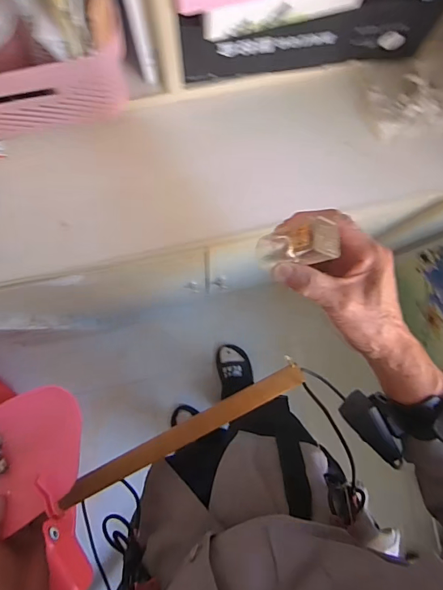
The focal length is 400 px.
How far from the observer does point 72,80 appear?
43.7 cm

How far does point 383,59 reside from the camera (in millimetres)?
529

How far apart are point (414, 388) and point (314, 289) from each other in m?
0.128

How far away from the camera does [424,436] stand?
0.358 m

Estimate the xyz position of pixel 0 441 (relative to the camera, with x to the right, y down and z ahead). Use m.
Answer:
(-0.293, 0.195, 0.537)

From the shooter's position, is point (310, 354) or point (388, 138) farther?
point (310, 354)

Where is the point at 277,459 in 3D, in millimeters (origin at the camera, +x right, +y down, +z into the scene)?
(71, 209, 513)

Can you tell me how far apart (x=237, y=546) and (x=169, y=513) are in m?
0.160

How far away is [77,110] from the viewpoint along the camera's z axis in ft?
1.588

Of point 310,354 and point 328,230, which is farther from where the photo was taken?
point 310,354

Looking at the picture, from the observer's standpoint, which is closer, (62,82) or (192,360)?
(62,82)

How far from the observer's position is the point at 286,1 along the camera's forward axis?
41.0cm

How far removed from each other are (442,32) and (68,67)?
444mm

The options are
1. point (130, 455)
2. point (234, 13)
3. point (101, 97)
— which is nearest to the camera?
point (234, 13)

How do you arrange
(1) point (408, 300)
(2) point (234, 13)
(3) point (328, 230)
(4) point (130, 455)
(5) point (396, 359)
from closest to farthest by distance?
(3) point (328, 230) < (5) point (396, 359) < (2) point (234, 13) < (4) point (130, 455) < (1) point (408, 300)

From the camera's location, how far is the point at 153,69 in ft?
1.633

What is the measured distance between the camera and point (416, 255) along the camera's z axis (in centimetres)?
104.5

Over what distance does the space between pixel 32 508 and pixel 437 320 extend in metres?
0.963

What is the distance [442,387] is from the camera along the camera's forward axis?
13.85 inches

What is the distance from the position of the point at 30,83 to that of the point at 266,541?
0.501 meters

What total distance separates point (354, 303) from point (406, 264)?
2.770 feet

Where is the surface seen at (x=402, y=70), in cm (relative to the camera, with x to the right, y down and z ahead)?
(23.8, -29.5, 53.1)

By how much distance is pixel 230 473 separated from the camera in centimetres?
47.0
